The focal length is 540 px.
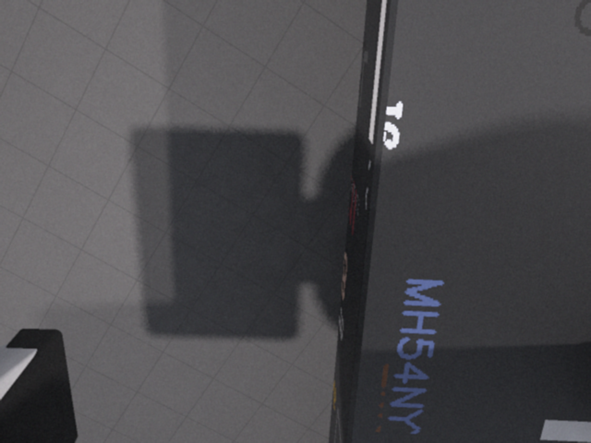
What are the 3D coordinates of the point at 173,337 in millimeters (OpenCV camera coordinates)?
(-27, 26, 120)

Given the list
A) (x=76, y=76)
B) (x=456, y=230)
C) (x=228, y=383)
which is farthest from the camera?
(x=228, y=383)

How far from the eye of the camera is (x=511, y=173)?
0.246 feet

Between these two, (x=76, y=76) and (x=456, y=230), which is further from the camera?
(x=76, y=76)

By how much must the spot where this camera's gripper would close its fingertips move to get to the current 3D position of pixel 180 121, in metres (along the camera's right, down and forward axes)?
(-0.031, -0.046, 0.019)

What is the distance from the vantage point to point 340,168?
0.348 feet

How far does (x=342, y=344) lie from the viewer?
108 mm

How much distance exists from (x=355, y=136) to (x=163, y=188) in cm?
3.9

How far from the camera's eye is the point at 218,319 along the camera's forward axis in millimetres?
119

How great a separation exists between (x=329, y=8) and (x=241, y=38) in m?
0.016

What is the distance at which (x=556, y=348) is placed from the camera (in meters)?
0.085

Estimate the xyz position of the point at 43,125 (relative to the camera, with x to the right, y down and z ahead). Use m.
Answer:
(-0.048, -0.019, 0.104)

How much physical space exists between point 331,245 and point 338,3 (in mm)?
47

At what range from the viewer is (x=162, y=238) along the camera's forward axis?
11.2 cm

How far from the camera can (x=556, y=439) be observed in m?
0.091

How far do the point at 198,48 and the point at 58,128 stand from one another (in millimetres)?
32

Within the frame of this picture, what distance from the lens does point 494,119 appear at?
0.072 meters

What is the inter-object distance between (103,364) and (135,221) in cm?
3.7

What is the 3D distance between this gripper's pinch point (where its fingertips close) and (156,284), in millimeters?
51

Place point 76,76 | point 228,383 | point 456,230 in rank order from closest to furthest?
point 456,230 < point 76,76 < point 228,383

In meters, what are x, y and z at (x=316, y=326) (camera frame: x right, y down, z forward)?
(0.005, 0.023, 0.119)

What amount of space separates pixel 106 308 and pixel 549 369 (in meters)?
0.088

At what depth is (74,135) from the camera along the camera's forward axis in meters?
0.104

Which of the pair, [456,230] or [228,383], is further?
[228,383]
